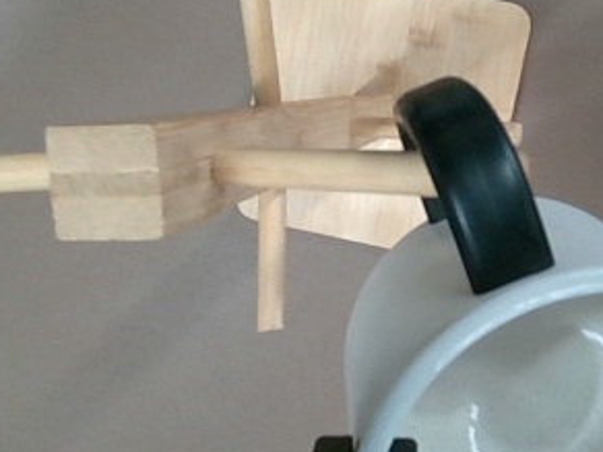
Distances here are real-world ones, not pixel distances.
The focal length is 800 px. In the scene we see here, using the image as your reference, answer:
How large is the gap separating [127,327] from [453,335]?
462 mm

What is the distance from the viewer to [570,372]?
21.0 centimetres

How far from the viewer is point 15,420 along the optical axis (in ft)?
2.002

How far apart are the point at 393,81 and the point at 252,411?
244 mm

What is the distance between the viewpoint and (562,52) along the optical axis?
46.3 cm

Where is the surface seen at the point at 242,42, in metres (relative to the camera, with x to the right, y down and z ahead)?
(-0.036, -0.117, 0.515)

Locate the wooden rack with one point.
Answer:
[368, 85]

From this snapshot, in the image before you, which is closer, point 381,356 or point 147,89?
point 381,356

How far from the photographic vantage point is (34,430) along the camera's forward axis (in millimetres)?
608

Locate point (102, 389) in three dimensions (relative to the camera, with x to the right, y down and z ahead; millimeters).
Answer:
(-138, 114, 587)

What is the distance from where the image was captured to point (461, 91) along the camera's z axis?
0.147m

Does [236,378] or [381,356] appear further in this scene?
[236,378]

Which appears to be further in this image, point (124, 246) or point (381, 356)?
point (124, 246)

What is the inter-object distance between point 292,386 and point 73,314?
0.162 meters

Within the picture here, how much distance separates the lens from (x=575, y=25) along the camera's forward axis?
1.503ft

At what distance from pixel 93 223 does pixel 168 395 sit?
40.5cm

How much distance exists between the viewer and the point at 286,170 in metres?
0.194

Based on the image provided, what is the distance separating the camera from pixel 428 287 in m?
0.164
